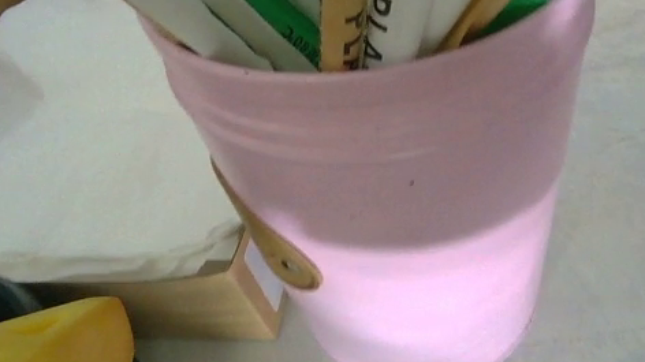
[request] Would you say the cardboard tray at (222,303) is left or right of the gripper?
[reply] left
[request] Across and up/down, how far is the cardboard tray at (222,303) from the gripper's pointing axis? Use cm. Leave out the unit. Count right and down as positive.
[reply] -6.2, 7.2
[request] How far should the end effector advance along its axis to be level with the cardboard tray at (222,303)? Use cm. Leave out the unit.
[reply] 7.6
